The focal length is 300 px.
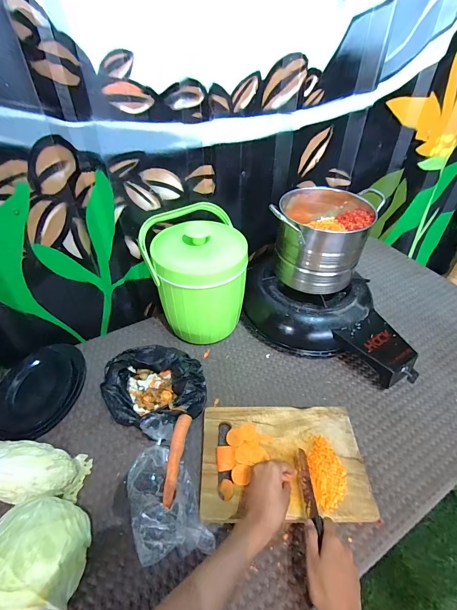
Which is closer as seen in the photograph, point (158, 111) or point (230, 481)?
point (230, 481)

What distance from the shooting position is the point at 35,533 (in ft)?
1.358

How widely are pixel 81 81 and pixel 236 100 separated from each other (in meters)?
0.319

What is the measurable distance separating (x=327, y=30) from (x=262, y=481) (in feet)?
3.155

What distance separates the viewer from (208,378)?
0.710 meters

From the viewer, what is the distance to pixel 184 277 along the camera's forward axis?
2.118 ft

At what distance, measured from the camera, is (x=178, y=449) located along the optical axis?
574 millimetres

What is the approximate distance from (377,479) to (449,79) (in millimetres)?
1214

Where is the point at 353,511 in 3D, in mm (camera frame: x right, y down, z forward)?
(209, 346, 510)

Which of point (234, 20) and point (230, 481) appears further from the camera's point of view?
point (234, 20)

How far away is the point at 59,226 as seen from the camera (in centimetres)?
63.8

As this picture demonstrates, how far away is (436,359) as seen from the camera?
772mm

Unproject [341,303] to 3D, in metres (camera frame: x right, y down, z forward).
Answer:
(0.279, -0.003, 0.755)

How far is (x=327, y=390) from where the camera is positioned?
0.702 m

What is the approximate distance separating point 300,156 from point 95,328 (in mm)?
732

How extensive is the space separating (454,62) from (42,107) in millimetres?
1193

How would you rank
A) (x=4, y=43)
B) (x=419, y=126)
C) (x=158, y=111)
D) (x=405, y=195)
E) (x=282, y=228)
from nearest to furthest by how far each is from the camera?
(x=4, y=43) < (x=158, y=111) < (x=282, y=228) < (x=419, y=126) < (x=405, y=195)

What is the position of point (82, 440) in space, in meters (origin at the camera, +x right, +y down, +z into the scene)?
(-0.293, 0.272, 0.612)

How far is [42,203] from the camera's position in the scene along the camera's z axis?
0.602 meters

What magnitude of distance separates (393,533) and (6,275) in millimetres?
867

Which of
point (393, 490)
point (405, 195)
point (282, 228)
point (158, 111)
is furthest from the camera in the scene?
point (405, 195)

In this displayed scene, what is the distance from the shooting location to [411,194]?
1.234 meters

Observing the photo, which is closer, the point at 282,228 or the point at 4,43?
the point at 4,43
